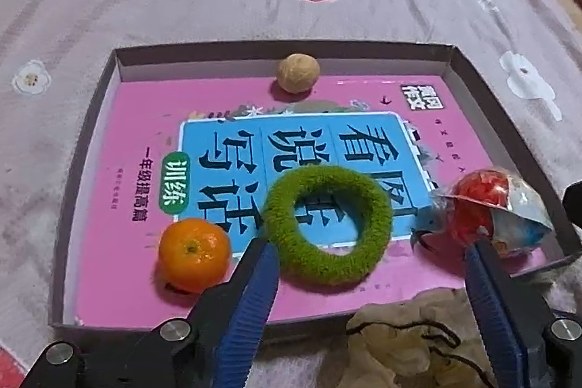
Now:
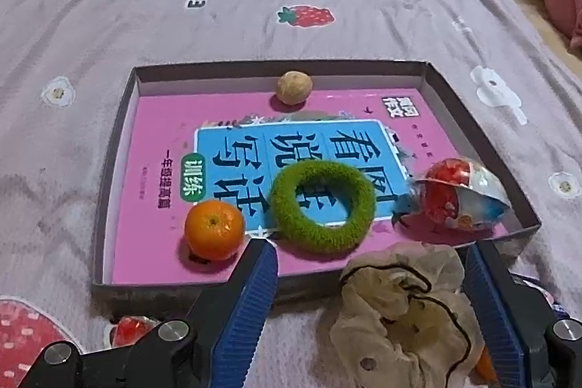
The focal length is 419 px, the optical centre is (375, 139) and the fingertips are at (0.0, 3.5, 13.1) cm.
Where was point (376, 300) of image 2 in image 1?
[390, 357]
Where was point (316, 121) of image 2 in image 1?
[323, 113]
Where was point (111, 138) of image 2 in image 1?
[82, 132]
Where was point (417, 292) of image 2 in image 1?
[441, 344]
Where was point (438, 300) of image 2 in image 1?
[467, 358]
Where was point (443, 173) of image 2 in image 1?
[476, 190]
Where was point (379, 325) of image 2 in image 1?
[393, 386]
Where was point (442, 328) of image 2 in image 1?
[468, 386]
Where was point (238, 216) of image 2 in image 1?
[223, 238]
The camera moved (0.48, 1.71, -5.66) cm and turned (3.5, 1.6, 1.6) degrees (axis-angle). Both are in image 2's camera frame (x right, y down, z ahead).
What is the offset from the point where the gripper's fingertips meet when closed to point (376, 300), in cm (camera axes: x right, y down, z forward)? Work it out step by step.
Match in image 1: (390, 357)
Lens distortion: too large to triangulate
Depth ≈ 21.4 cm
Right of the camera ≈ 0.1 cm
Down from the camera ≈ 8.6 cm
Offset = (right, down, depth) - fingertips = (0.1, 8.6, 21.4) - (0.0, 3.5, 13.1) = (0.1, 5.1, 8.3) cm
Would closing now pinch that exact spot? no
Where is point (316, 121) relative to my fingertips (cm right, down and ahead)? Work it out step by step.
Match in image 1: (323, 113)
Lens distortion: small
With the camera's turn undone = (323, 113) rotated by (-3.5, -1.6, -1.6) degrees = (311, 140)
Parallax in y = 140 - 121 = 19 px
Pixels from centre = 140 - 139 = 1 px
Depth = (focal length * move down - pixels from centre * move ahead) / parallax = (419 * 1.71 - 1 * (-5.66)) / 19 = (716.49 - (-5.66)) / 19 = 722.15 / 19 = 38.0 cm
Right of the camera = (x - centre x) * depth / focal length = (316 - 375) * 38.0 / 419 = -5.4 cm
Down from the camera = (y - centre y) * depth / focal length = (121 - 139) * 38.0 / 419 = -1.6 cm
Offset = (right, down, depth) - fingertips = (-5.4, -1.6, 38.0) - (0.0, 3.5, 13.1) = (-5.4, -5.1, 24.9) cm
Would closing now pinch that exact spot? no
